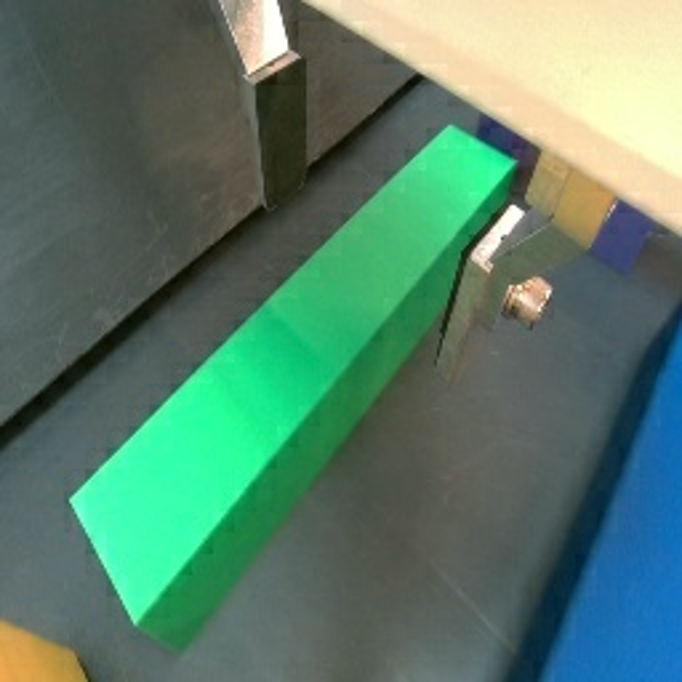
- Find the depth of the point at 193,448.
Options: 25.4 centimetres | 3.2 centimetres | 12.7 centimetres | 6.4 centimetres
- 12.7 centimetres
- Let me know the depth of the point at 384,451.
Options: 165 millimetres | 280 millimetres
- 165 millimetres
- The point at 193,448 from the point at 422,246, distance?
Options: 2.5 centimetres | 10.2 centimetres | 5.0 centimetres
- 10.2 centimetres
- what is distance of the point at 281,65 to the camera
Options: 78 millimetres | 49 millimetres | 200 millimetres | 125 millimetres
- 125 millimetres
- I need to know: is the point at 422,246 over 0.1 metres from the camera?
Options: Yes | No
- Yes
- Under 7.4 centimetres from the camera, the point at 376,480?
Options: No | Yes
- No
